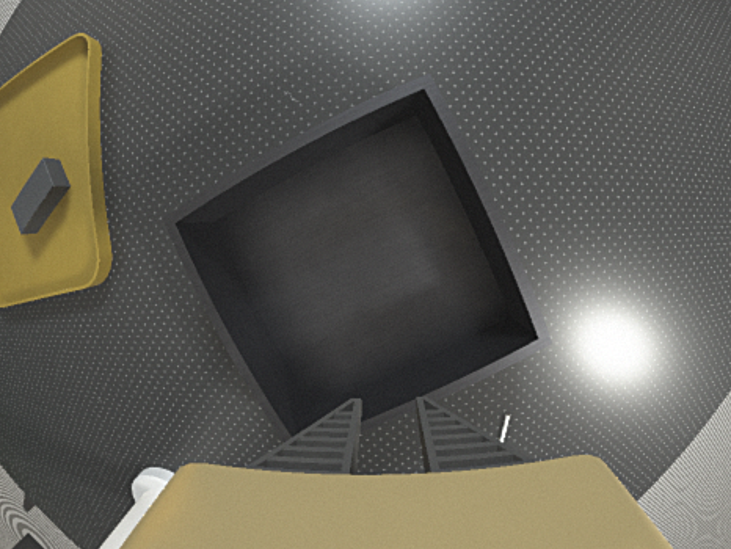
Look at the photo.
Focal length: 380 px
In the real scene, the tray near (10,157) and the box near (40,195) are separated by 12.5 cm, point to point.
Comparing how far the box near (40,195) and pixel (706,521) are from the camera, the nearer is the box near (40,195).
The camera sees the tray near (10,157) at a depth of 30.1 cm.
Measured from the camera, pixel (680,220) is 27.3 cm away.
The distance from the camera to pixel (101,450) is 34.8 cm.
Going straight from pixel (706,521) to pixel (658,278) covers 234.0 cm.
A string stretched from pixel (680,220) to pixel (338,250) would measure 32.5 cm.
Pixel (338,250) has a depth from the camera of 29.4 cm.
